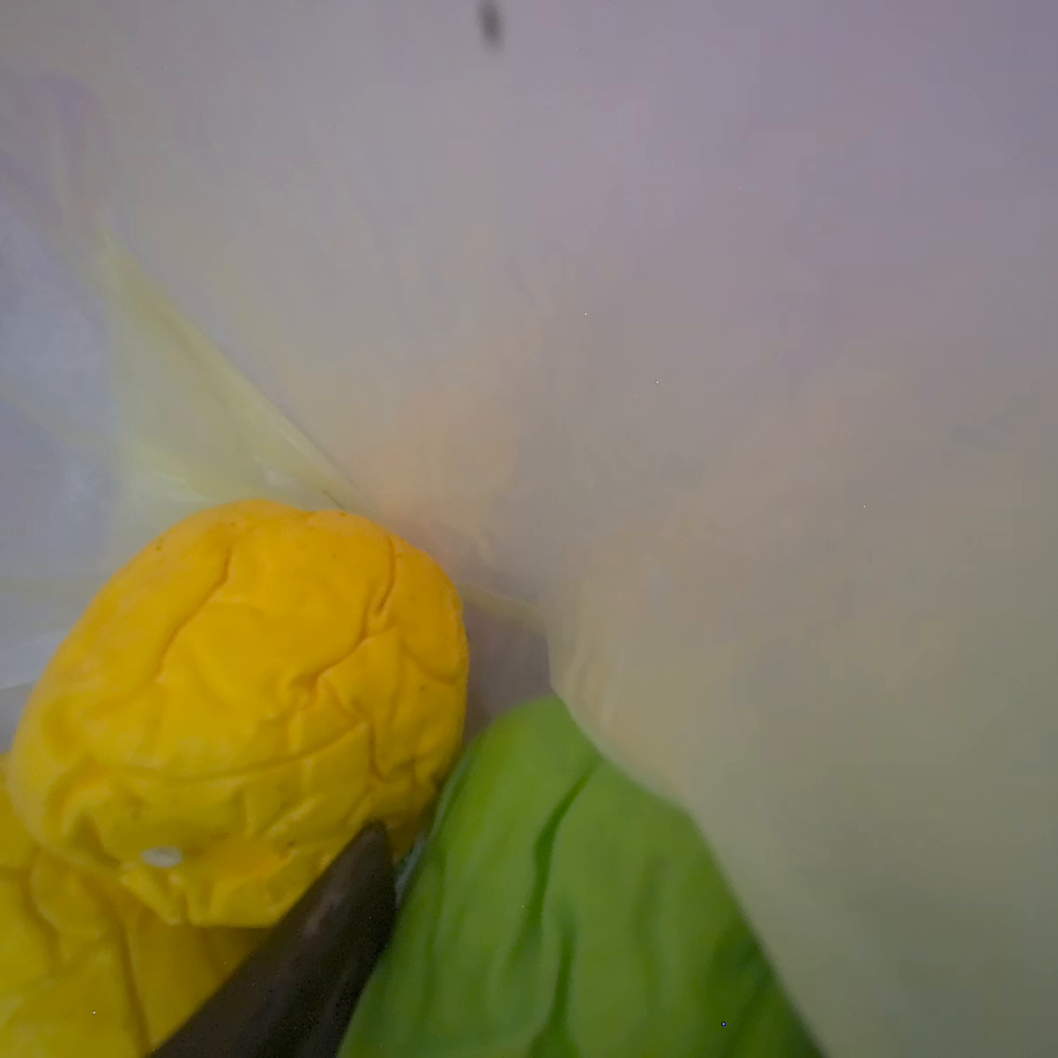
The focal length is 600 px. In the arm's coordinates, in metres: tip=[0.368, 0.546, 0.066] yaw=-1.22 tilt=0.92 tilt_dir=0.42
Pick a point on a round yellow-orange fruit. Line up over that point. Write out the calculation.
Round yellow-orange fruit: pixel (246, 711)
Going straight down, the gripper lands at: (604, 844)
Error right in the picture ≈ -0.047 m
Error up in the picture ≈ 0.017 m
Picture right, in the arm's axes = (cos(yaw), sin(yaw)) = (cos(-1.22), sin(-1.22)) = (0.344, -0.939)
Picture up, in the arm's axes = (-sin(yaw), cos(yaw)) = (0.939, 0.344)
Move = error right * picture right + error up * picture up = -0.047 * (0.344, -0.939) + 0.017 * (0.939, 0.344) = (0.000, 0.050) m
New position = tip + move = (0.368, 0.546) + (0.000, 0.050) = (0.368, 0.596) m
Distance to move = sqrt(0.000^2 + 0.050^2) = 0.050 m
Lined up already (within 0.02 m)? 0.050 >= 0.02, so no
